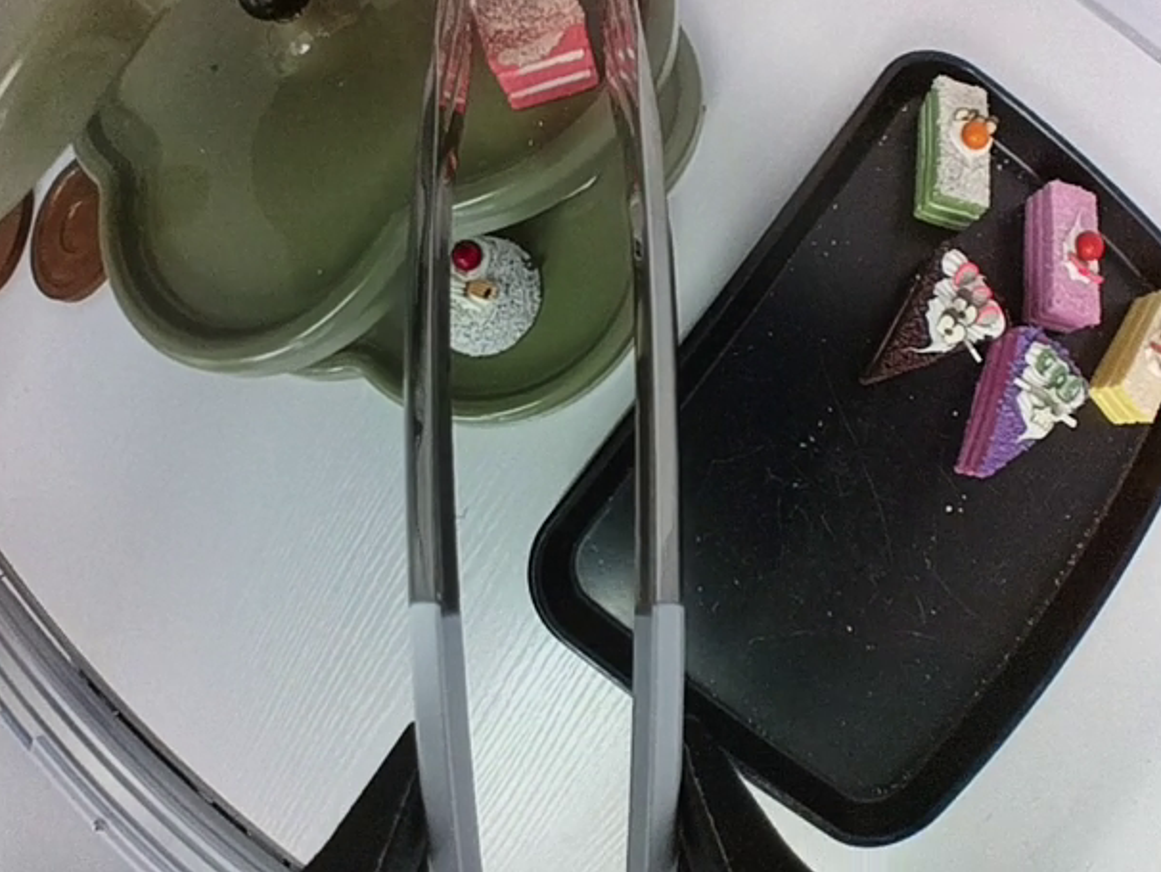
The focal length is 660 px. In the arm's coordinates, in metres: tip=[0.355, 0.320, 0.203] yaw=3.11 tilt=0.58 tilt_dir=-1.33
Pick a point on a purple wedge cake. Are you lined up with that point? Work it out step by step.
Purple wedge cake: at (1029, 390)
Where the gripper would land: (633, 569)
Error right in the picture ≈ 0.179 m
Error up in the picture ≈ 0.073 m
Picture right, in the arm's axes = (cos(yaw), sin(yaw)) = (cos(3.11), sin(3.11)) = (-1.000, 0.032)
Picture up, in the arm's axes = (-sin(yaw), cos(yaw)) = (-0.032, -1.000)
Move = error right * picture right + error up * picture up = 0.179 * (-1.000, 0.032) + 0.073 * (-0.032, -1.000) = (-0.181, -0.067) m
Target = tip + move = (0.355, 0.320) + (-0.181, -0.067) = (0.174, 0.253) m
Length of the move = sqrt((-0.181)^2 + (-0.067)^2) = 0.193 m
Lined up (within 0.02 m)? 0.193 >= 0.02, so no
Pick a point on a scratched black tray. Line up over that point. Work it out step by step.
Scratched black tray: at (886, 604)
Where the gripper would land: (633, 569)
Error right in the picture ≈ 0.120 m
Error up in the picture ≈ -0.022 m
Picture right, in the arm's axes = (cos(yaw), sin(yaw)) = (cos(3.11), sin(3.11)) = (-1.000, 0.032)
Picture up, in the arm's axes = (-sin(yaw), cos(yaw)) = (-0.032, -1.000)
Move = error right * picture right + error up * picture up = 0.120 * (-1.000, 0.032) + (-0.022) * (-0.032, -1.000) = (-0.119, 0.026) m
Target = tip + move = (0.355, 0.320) + (-0.119, 0.026) = (0.236, 0.346) m
Length of the move = sqrt((-0.119)^2 + 0.026^2) = 0.122 m
Lined up already (within 0.02 m)? 0.122 >= 0.02, so no
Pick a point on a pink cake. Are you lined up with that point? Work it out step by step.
Pink cake: at (1064, 246)
Where the gripper would land: (633, 569)
Error right in the picture ≈ 0.209 m
Error up in the picture ≈ 0.138 m
Picture right, in the arm's axes = (cos(yaw), sin(yaw)) = (cos(3.11), sin(3.11)) = (-1.000, 0.032)
Picture up, in the arm's axes = (-sin(yaw), cos(yaw)) = (-0.032, -1.000)
Move = error right * picture right + error up * picture up = 0.209 * (-1.000, 0.032) + 0.138 * (-0.032, -1.000) = (-0.213, -0.131) m
Target = tip + move = (0.355, 0.320) + (-0.213, -0.131) = (0.142, 0.189) m
Length of the move = sqrt((-0.213)^2 + (-0.131)^2) = 0.250 m
Lined up (within 0.02 m)? 0.250 >= 0.02, so no
